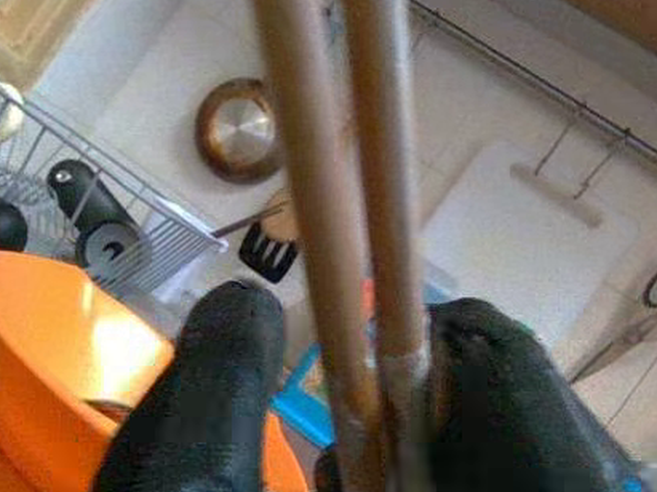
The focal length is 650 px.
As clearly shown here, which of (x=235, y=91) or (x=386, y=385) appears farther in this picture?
(x=235, y=91)

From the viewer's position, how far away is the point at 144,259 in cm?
65.7

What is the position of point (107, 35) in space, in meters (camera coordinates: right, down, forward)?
(-0.278, -0.264, 0.803)

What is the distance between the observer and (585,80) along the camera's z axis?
84.7 cm

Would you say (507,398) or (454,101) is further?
(454,101)

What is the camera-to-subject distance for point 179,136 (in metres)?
0.900

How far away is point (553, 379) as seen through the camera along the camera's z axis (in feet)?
0.239

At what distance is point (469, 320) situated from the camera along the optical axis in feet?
0.282

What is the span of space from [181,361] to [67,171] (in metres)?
0.642

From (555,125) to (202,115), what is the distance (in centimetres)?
46.1

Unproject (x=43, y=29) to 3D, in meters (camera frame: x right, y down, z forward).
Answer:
(-0.325, -0.247, 0.724)

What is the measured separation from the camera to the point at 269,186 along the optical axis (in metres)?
0.891

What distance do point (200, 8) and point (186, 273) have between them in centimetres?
40.2

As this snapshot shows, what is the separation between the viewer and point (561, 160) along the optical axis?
844mm

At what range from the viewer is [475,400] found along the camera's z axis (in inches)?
2.98

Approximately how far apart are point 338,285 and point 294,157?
16 millimetres

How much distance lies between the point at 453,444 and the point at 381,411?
0.011 m

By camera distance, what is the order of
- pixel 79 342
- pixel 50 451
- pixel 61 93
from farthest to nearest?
pixel 61 93, pixel 79 342, pixel 50 451

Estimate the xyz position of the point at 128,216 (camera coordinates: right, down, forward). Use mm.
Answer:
(-213, -31, 677)

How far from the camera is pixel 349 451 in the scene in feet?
0.290

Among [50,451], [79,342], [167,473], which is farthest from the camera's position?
[79,342]

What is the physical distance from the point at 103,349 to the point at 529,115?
0.661 m

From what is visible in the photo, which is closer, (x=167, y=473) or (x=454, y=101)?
(x=167, y=473)
